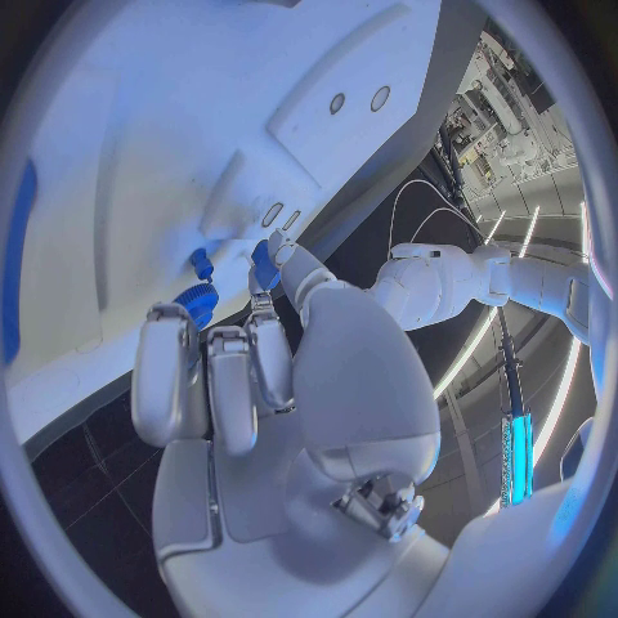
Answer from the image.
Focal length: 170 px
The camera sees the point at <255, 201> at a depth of 0.114 m.
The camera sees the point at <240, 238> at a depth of 0.135 m.
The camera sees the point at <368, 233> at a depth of 0.592 m.
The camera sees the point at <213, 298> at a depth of 0.163 m.
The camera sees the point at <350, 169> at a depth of 0.178 m.
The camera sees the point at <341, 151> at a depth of 0.132 m.
